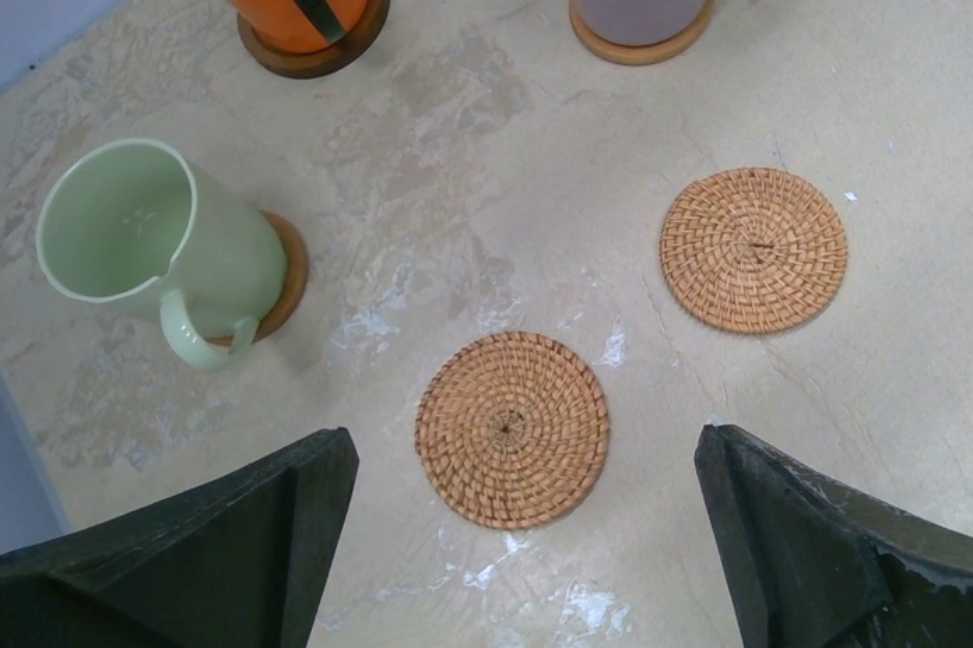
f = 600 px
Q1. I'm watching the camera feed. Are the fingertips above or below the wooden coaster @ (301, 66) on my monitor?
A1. Below

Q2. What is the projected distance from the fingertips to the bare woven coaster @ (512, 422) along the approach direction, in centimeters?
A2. About 10.7 centimeters

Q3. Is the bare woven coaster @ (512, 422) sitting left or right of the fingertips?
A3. Left

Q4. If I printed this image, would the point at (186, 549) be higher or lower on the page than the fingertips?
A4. Lower

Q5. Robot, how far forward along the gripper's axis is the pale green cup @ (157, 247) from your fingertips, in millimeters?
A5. About 196 millimeters

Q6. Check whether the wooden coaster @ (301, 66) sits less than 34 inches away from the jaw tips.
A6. Yes

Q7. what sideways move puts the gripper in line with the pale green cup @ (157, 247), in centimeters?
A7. Left by 23.0 centimeters

